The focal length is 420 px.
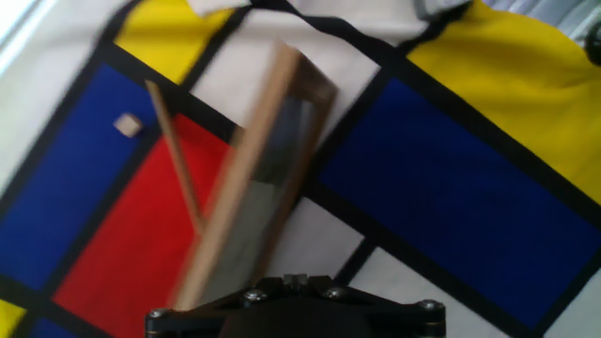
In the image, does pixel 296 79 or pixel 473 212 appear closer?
pixel 296 79

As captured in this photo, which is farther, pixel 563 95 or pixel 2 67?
pixel 563 95

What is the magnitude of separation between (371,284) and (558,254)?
0.831ft

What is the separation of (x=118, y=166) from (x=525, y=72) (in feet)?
1.681

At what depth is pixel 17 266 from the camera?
1.762 ft

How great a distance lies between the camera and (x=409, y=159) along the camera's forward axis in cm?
54.0

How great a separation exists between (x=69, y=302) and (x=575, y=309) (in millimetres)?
676

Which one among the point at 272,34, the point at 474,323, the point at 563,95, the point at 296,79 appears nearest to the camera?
the point at 296,79

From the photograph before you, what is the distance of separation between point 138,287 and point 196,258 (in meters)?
0.312

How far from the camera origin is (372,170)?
54.0 centimetres

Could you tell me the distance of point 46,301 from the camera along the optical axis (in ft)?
1.797

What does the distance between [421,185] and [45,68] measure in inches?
18.74

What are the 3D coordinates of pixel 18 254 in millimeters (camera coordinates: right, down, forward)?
(-358, 113, 534)

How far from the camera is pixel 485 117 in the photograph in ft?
1.750

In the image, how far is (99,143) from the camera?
51.6 centimetres

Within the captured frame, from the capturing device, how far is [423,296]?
1.870 feet

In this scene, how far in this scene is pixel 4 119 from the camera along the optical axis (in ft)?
1.657

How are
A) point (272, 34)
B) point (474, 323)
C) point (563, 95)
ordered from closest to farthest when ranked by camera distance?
point (272, 34) → point (563, 95) → point (474, 323)

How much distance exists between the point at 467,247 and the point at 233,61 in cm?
38.4

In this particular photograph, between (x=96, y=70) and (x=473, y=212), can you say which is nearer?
(x=96, y=70)

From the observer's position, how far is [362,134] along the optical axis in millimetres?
531

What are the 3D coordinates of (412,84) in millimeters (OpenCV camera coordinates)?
(134, -100, 522)

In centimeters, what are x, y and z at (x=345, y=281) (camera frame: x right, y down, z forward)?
(5.5, 15.4, 56.3)
